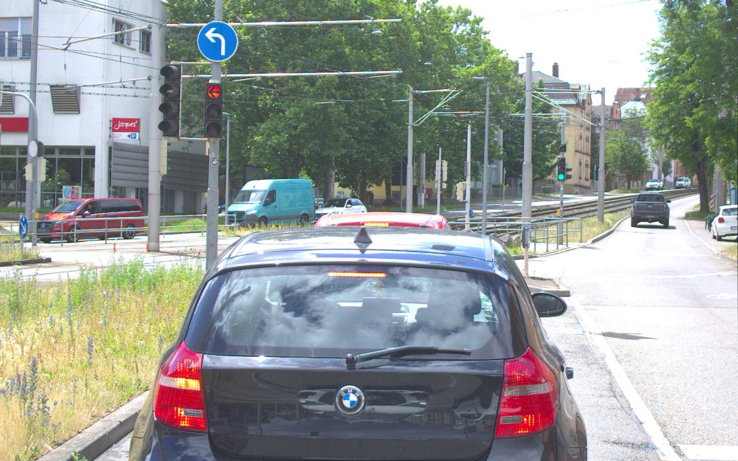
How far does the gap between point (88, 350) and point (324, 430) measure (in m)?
6.67

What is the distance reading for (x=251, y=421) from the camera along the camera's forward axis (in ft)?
14.8

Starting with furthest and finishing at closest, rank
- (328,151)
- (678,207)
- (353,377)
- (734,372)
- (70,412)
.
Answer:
1. (328,151)
2. (678,207)
3. (734,372)
4. (70,412)
5. (353,377)

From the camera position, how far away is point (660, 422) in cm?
957

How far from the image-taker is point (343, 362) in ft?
13.9

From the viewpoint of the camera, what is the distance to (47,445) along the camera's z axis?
7.47 meters

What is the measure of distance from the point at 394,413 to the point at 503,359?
42cm

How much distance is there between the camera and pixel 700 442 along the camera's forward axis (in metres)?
8.79

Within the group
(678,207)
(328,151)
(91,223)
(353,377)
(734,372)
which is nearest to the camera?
(353,377)

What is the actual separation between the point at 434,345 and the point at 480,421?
2.01 feet

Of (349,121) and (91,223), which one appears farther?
(349,121)

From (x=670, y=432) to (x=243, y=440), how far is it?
5478mm

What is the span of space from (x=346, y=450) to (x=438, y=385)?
0.37m

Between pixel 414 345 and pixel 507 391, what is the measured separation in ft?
2.39

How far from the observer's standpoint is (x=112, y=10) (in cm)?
6864

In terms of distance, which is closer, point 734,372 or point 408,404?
point 408,404

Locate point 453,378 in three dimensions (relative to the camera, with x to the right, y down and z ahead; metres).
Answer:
(0.29, 0.51, 4.43)

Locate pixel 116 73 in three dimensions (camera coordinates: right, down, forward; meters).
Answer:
(-13.05, -7.89, 68.65)

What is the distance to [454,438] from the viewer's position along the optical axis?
4.35 m

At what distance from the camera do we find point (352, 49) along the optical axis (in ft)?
237

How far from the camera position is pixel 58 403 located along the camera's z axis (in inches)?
340

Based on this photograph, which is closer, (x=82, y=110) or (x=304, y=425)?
(x=304, y=425)

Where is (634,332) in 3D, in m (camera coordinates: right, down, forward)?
(3.32, 1.31, 16.35)
